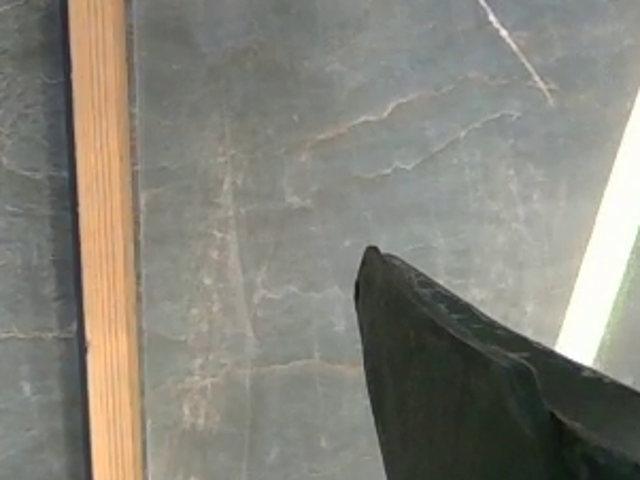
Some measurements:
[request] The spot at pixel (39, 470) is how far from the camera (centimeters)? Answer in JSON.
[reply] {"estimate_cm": 32.0}
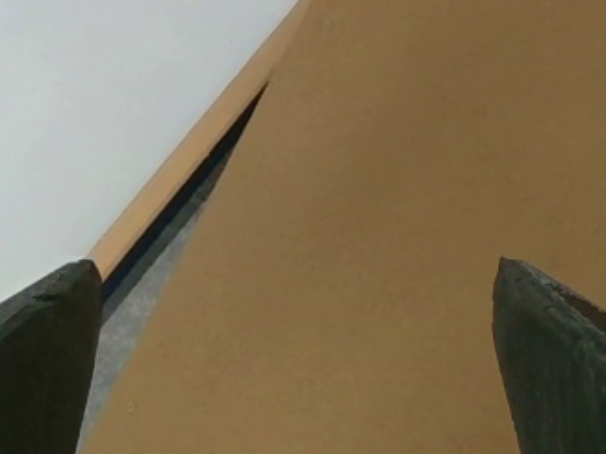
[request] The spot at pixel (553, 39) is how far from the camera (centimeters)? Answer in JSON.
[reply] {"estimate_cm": 34.5}
